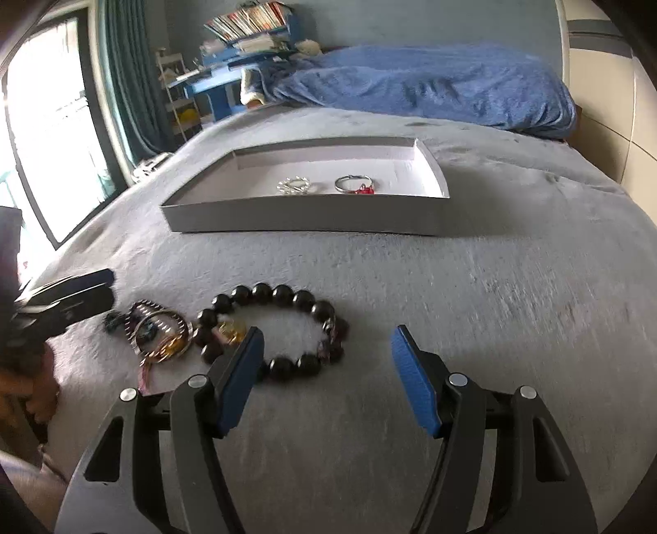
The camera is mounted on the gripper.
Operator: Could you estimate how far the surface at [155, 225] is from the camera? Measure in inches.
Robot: Approximately 11.3 inches.
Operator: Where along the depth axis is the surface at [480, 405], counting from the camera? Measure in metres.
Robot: The depth is 0.058 metres.
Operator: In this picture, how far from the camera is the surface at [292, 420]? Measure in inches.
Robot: The camera is 4.3 inches from the surface at [292, 420].
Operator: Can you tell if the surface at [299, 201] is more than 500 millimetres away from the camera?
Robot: no
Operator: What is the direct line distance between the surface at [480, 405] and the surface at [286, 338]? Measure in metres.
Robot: I'd say 0.113 metres.
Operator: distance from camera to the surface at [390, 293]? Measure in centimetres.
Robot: Roughly 16.5 centimetres from the viewpoint.
